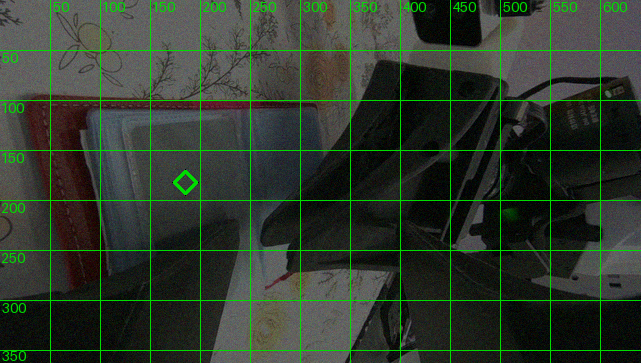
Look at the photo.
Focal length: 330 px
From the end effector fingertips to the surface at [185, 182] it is six centimetres.
